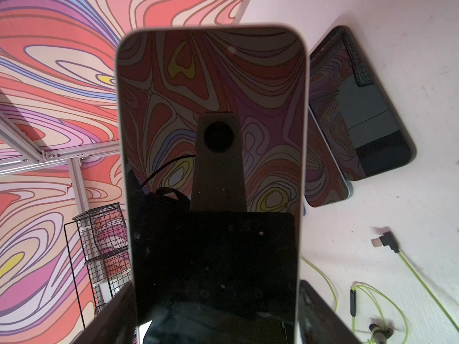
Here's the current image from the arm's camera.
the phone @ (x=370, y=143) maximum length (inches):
5.9
